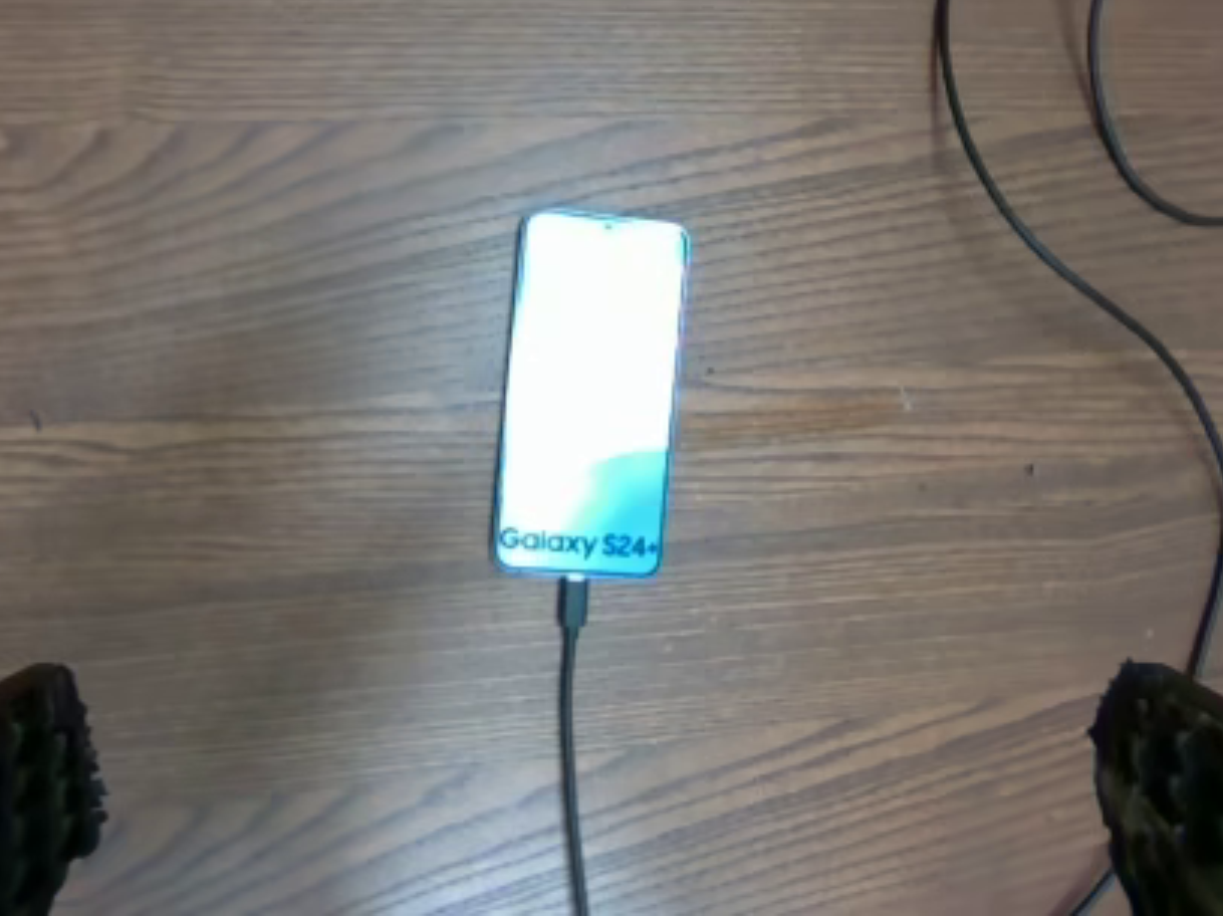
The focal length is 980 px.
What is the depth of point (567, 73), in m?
0.444
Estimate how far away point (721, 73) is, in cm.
45.7
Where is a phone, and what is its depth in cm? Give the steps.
Position in the image: (603, 263)
Endpoints: (575, 573), (606, 219)
Span in the image = sqrt((606 - 575)**2 + (573 - 219)**2) = 355 px
Real span ~ 15.7 cm
Distance = focal length * real span / span in the image = 980 * 15.7 / 355 = 43.3 cm
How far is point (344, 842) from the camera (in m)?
0.416
